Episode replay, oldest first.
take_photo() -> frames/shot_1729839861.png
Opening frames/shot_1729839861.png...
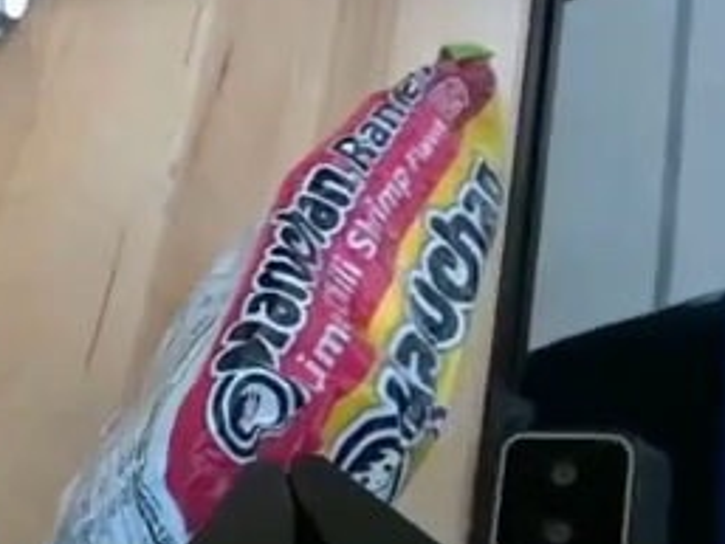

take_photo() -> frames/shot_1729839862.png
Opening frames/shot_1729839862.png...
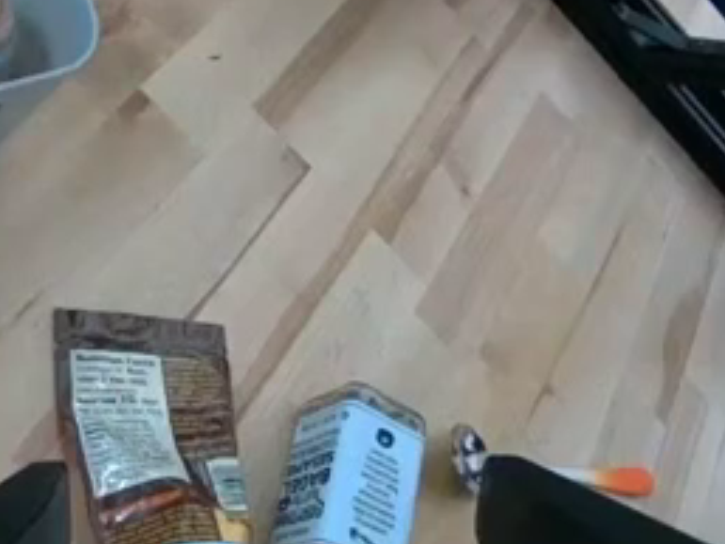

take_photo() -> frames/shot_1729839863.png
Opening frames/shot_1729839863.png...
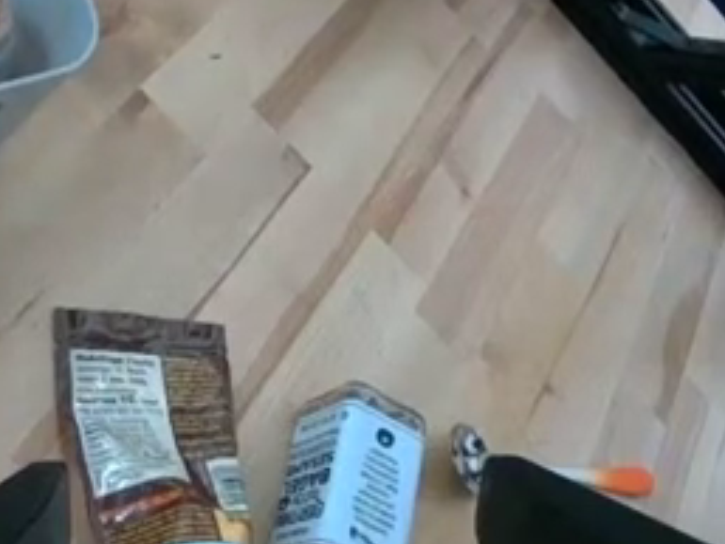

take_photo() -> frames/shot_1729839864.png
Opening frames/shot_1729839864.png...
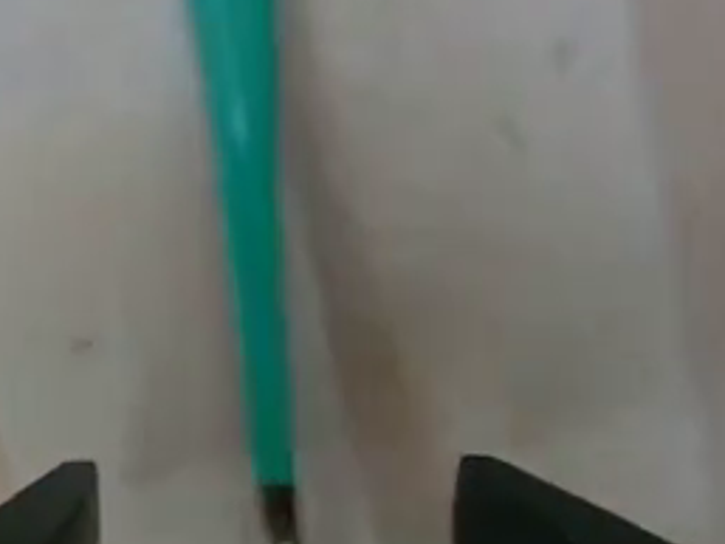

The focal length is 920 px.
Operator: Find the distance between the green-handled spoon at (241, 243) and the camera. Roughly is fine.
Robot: 4 inches
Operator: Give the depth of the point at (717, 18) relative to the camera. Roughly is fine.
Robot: 5 inches
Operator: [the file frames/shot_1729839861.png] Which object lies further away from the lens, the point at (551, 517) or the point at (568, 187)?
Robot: the point at (568, 187)
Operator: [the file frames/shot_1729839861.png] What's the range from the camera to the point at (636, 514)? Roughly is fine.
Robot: 11 inches
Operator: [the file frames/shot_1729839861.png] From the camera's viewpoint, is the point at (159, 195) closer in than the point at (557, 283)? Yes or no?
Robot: yes
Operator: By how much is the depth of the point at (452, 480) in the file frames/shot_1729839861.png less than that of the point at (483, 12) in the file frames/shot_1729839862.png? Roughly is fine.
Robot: 12 inches
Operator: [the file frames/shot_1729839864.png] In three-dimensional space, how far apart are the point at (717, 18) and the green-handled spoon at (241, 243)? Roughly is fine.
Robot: 3 inches
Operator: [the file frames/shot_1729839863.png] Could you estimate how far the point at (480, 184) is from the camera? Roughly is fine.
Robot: 22 inches
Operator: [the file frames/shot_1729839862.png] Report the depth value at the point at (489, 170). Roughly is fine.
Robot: 22 inches
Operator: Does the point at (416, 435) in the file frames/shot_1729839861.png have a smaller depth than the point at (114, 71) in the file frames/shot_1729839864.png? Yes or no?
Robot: no
